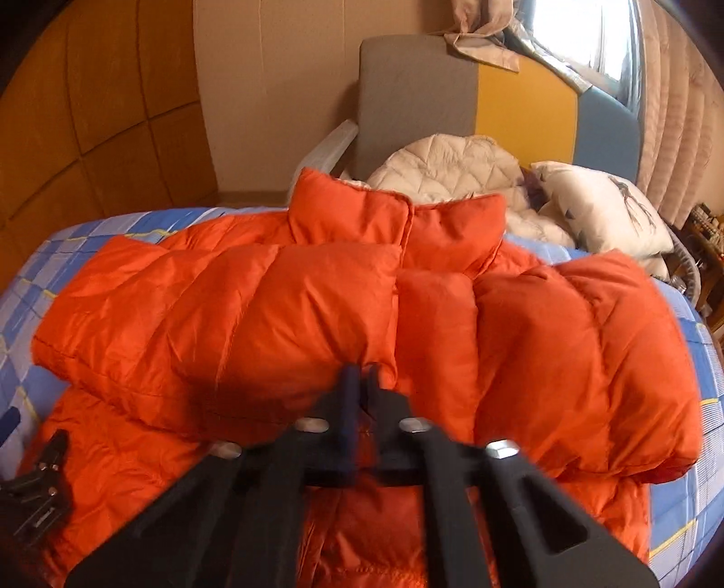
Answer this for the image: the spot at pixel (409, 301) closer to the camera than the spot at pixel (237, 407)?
No.
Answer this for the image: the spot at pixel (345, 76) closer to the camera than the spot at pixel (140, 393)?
No.
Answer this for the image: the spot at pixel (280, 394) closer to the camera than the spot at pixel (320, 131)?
Yes.
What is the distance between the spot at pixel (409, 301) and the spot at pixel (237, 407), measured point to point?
About 0.104 metres.
